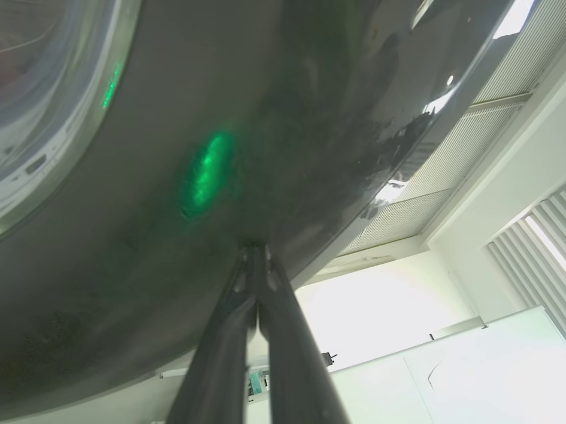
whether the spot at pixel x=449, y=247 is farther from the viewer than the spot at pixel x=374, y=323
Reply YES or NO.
YES
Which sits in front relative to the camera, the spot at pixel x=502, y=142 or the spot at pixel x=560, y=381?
The spot at pixel x=560, y=381
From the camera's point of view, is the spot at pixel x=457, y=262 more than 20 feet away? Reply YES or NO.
NO
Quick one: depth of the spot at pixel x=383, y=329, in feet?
8.2 feet
